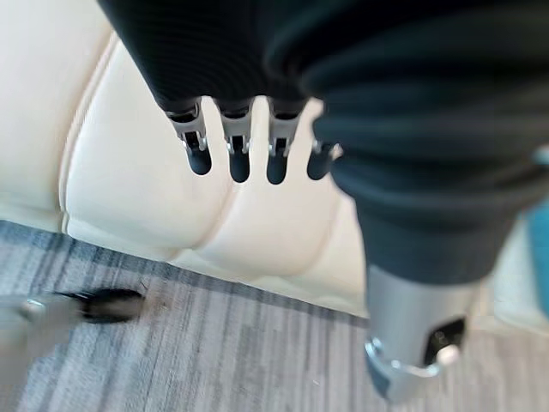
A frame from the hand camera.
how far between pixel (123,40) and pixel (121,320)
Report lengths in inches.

26.5 inches

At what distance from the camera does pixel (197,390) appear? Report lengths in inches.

It's roughly 26.3 inches from the lens.

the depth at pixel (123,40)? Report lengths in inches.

Approximately 2.6 inches.

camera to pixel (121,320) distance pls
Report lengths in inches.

Approximately 23.6 inches.

